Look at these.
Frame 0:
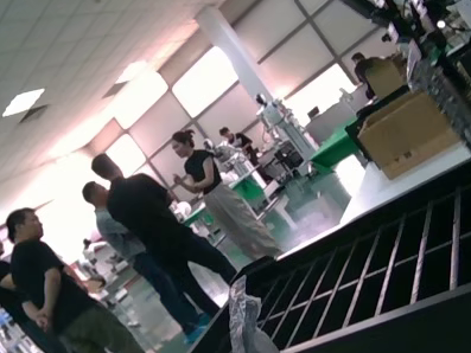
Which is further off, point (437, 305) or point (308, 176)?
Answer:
point (308, 176)
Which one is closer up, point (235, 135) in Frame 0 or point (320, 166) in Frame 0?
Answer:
point (320, 166) in Frame 0
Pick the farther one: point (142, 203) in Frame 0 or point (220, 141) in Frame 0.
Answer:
point (220, 141) in Frame 0
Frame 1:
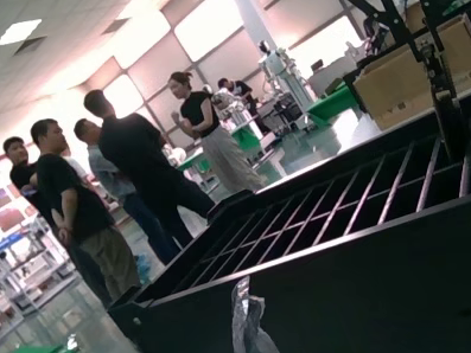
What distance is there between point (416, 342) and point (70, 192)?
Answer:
9.1 feet
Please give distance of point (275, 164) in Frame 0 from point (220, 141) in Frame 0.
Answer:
3.9 feet
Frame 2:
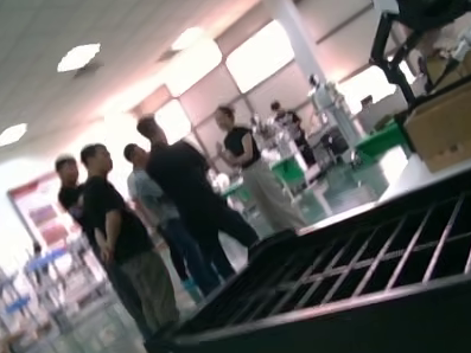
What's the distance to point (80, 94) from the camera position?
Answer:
24.9 feet
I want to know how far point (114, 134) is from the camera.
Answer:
26.9 feet
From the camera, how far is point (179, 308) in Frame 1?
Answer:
1.7 feet
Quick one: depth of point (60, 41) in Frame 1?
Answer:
23.3 feet
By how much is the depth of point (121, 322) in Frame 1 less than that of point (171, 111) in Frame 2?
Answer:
25.0 feet
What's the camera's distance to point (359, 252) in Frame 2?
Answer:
1.9 feet
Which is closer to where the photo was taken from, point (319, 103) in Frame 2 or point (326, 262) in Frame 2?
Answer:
point (326, 262) in Frame 2
